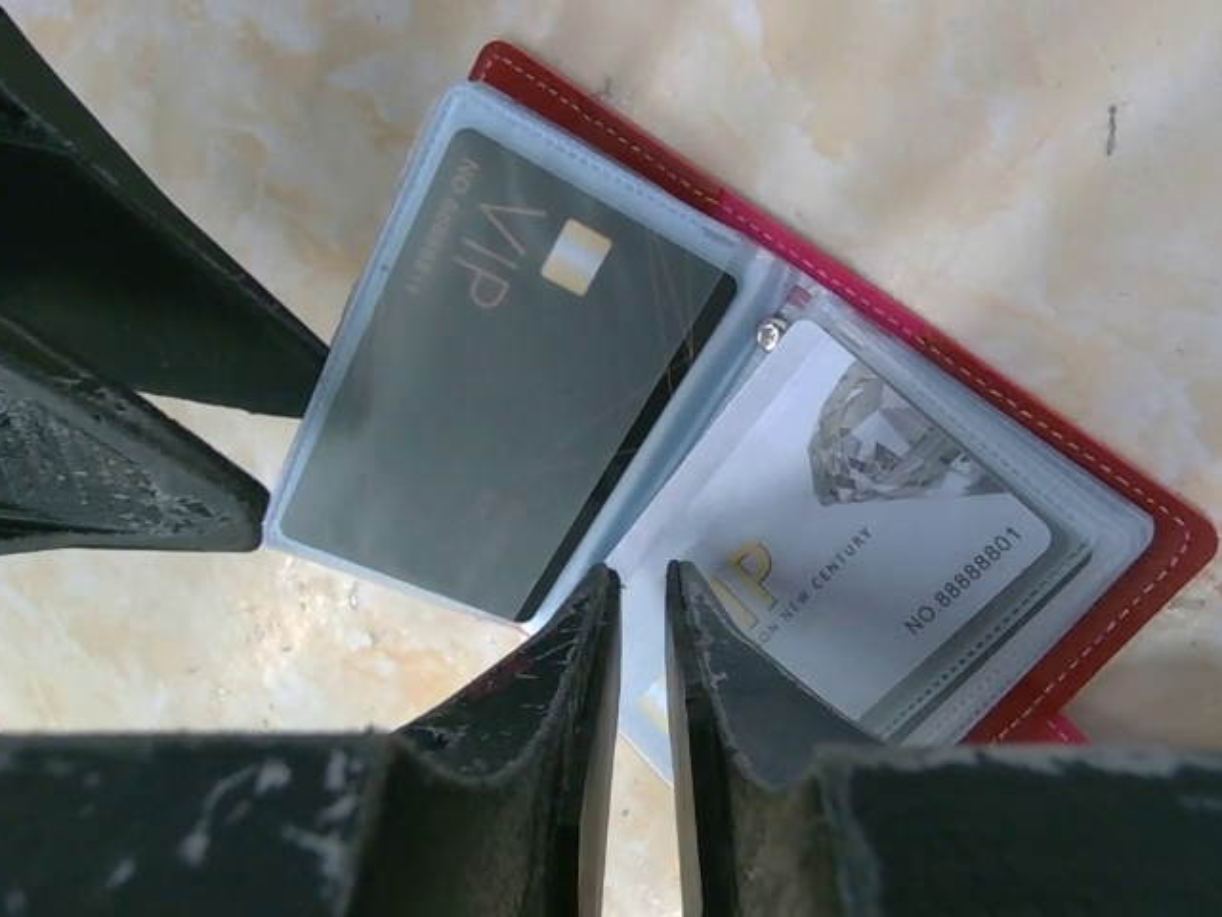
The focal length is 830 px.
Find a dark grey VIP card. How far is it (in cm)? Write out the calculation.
Location: (548, 306)
Endpoints: (367, 325), (622, 467)
Size in pixels = √((622 − 367)² + (467 − 325)²) = 292 px
Real size ≈ 5.2 cm
Depth = focal length × real size / size in pixels = 830 × 5.2 / 292 = 14.8 cm
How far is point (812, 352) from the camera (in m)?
0.138
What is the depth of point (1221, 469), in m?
0.129
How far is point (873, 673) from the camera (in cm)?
14.2
